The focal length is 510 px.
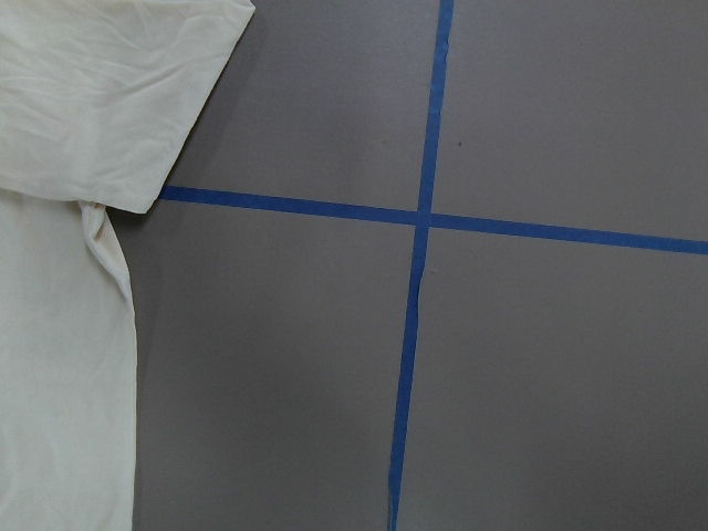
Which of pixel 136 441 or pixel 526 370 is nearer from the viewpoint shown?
pixel 136 441

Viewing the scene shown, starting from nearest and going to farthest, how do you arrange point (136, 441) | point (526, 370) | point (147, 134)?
point (147, 134) → point (136, 441) → point (526, 370)

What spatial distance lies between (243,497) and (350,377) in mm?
114

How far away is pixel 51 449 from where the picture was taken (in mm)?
350

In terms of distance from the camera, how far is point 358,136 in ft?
1.195

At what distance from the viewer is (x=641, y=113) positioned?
38.2cm

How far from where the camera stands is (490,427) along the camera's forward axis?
1.247 ft

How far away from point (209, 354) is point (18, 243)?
0.481 ft

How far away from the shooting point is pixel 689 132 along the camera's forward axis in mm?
386

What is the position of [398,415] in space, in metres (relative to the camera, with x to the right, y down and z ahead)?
(0.032, 0.111, 0.374)

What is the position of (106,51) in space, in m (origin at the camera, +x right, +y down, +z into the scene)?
(-0.164, -0.141, 0.337)

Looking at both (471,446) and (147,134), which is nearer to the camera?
(147,134)

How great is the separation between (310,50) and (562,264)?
0.788ft

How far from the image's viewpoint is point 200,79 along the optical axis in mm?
338

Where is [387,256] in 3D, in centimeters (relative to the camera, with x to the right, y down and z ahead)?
(2.3, -0.6, 36.9)

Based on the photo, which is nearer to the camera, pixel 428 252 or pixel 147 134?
pixel 147 134

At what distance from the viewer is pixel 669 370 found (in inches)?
15.45

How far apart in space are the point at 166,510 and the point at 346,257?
0.722 feet

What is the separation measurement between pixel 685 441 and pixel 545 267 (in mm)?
179

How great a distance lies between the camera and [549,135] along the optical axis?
376 millimetres

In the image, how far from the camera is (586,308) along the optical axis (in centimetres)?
38.4

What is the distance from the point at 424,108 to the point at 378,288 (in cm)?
13.3

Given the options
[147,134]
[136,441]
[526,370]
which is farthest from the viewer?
[526,370]
